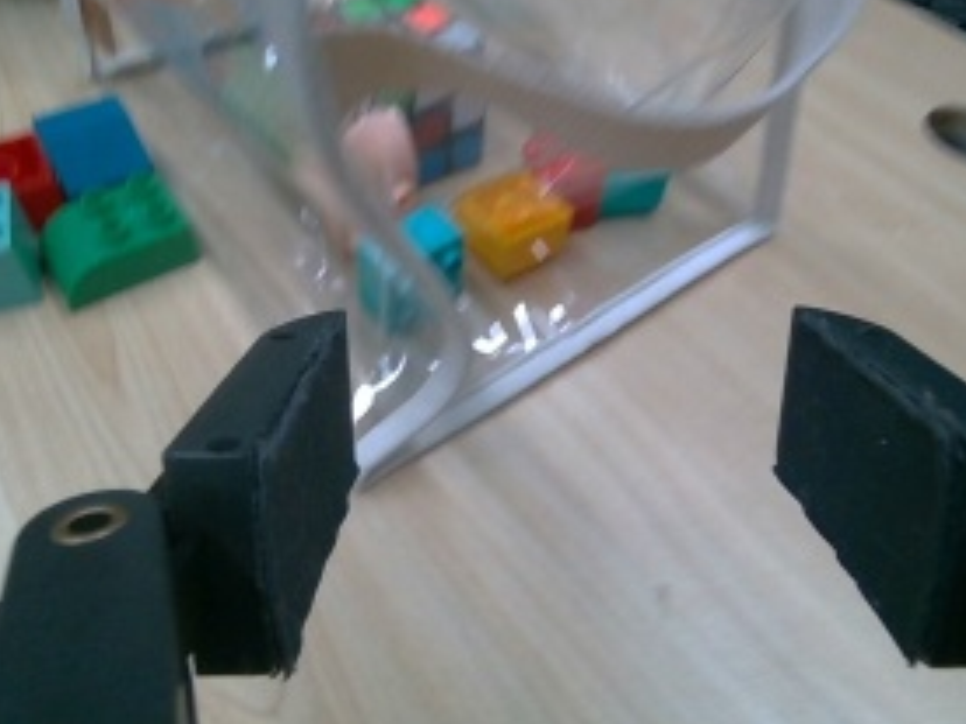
The green block at 120,236 lies at a distance from the blue block at 92,148 of about 5 centimeters.
The blue block at 92,148 has a width of 3 centimeters.
To fit around the green block at 120,236, the fingers should spread 5 centimeters.
